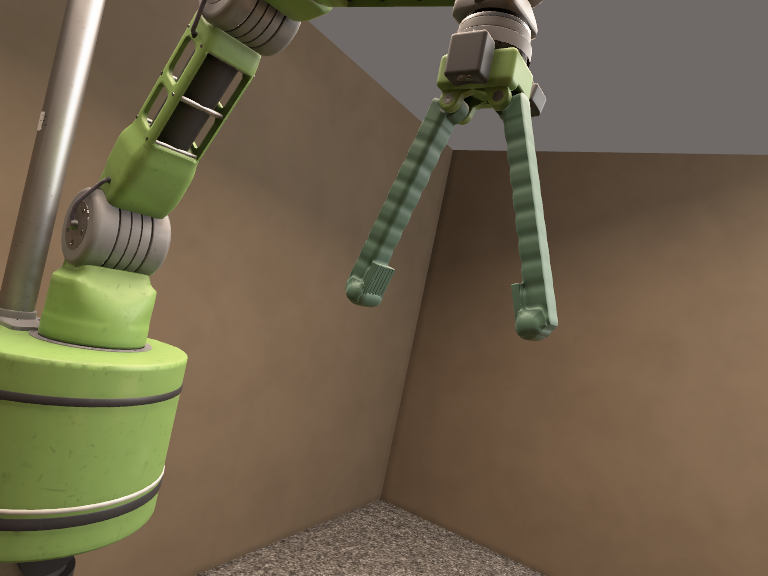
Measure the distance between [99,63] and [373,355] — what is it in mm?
2022

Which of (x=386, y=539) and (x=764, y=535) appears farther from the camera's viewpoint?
(x=386, y=539)

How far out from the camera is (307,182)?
2.331 m

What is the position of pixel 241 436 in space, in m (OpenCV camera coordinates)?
(-0.627, 0.653, 2.241)

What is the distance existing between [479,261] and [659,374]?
1195 millimetres

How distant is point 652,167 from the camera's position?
2.799 m

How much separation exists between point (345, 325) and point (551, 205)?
143.5cm

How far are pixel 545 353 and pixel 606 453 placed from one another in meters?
0.612

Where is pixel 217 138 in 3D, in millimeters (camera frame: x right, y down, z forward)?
(-619, -556, 1894)

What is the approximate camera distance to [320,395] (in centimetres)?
267.0

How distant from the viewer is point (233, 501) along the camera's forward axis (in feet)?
7.428

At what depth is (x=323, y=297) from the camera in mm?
2561

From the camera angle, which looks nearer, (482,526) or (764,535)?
(764,535)

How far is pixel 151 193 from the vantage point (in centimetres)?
76.9

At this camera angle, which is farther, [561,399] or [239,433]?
[561,399]

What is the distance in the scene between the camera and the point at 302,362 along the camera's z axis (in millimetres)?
2506

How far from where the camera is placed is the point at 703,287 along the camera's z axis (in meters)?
2.600

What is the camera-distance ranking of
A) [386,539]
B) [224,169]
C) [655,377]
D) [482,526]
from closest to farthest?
1. [224,169]
2. [655,377]
3. [386,539]
4. [482,526]

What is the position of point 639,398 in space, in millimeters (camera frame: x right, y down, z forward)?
(1346, 582, 2684)

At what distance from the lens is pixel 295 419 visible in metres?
2.531

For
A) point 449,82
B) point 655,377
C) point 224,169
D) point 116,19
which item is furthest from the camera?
point 655,377

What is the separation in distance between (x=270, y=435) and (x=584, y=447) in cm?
168.9

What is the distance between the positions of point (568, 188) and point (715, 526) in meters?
1.895
